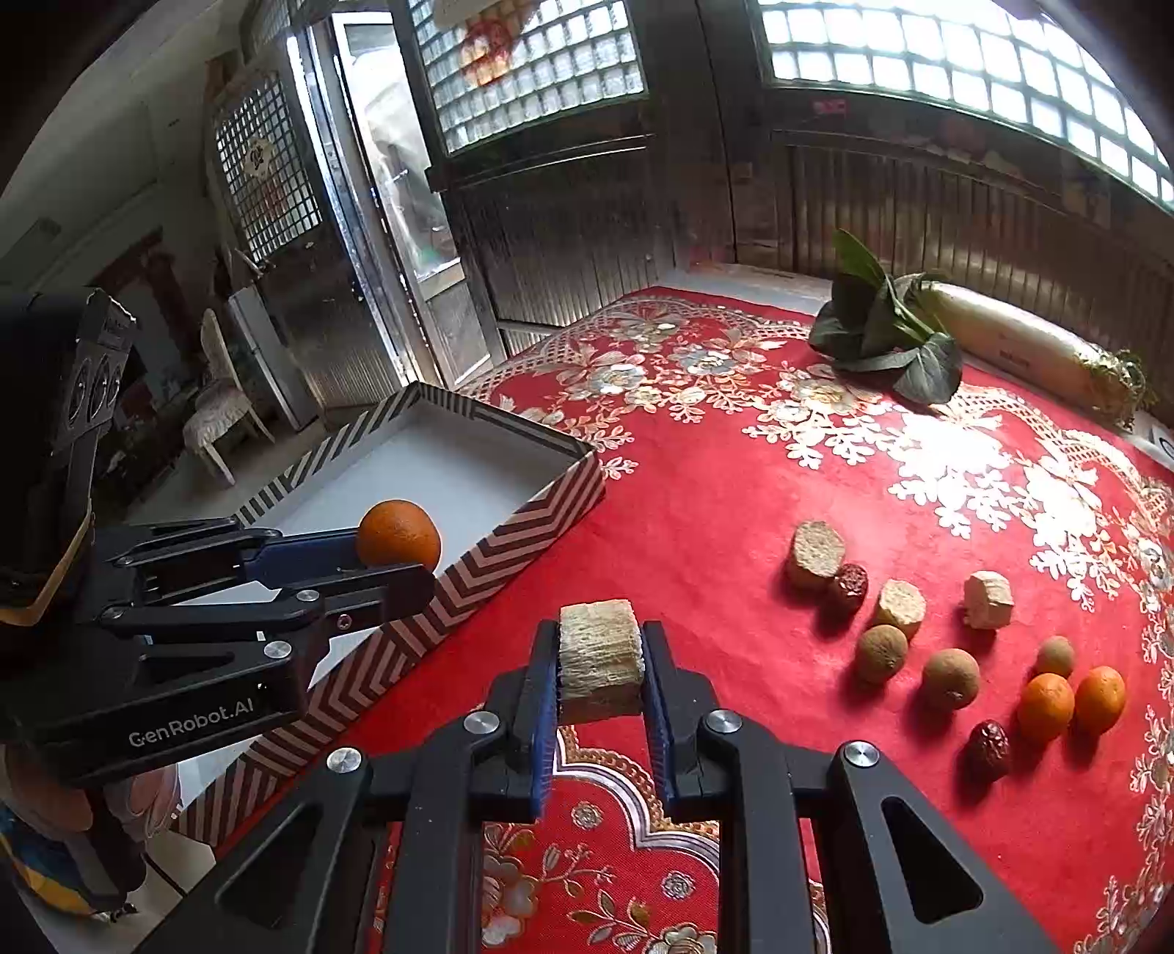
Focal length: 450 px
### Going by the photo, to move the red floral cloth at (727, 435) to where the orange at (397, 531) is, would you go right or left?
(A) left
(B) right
(A) left

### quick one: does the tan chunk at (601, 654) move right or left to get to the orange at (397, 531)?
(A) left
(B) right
(A) left

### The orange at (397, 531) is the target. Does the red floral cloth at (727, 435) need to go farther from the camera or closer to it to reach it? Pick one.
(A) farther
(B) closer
(B) closer

